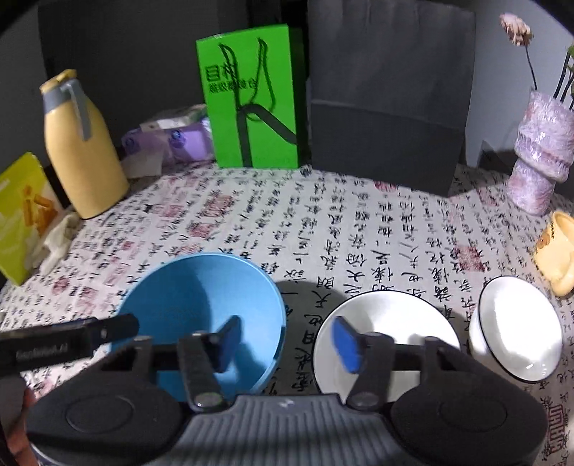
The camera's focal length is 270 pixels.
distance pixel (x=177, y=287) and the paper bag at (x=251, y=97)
approximately 359 mm
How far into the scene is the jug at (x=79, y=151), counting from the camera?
approximately 361 mm
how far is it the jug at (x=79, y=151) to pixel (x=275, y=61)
approximately 396 mm
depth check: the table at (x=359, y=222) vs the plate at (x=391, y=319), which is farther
the table
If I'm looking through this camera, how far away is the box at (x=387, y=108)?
approximately 349 mm
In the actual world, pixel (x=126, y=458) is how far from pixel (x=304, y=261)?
approximately 301 mm
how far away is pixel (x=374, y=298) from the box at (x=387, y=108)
approximately 312 mm
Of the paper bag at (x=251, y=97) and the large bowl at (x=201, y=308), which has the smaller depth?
the large bowl
